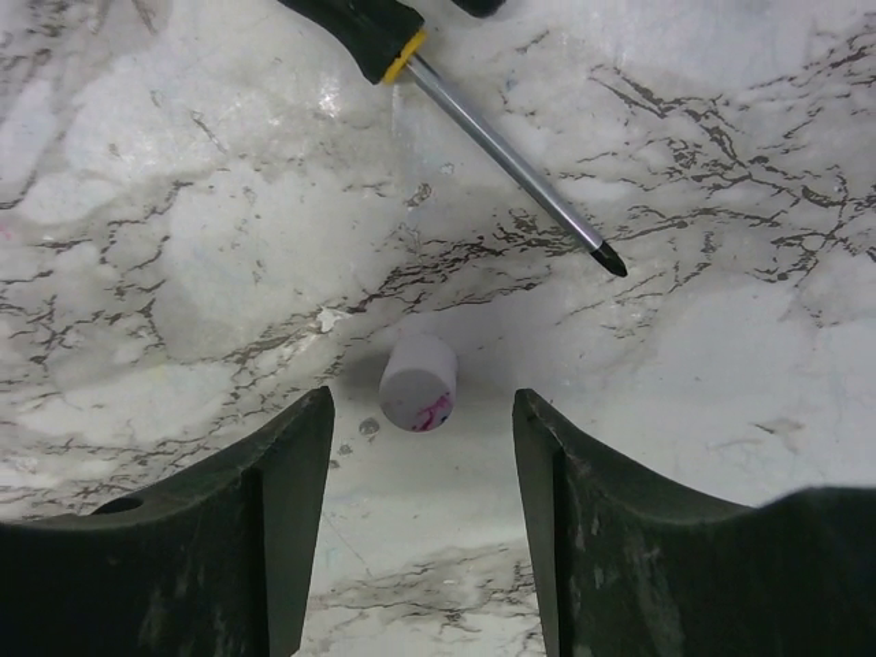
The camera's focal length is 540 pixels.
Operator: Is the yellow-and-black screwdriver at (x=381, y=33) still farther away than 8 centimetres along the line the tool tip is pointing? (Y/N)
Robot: N.
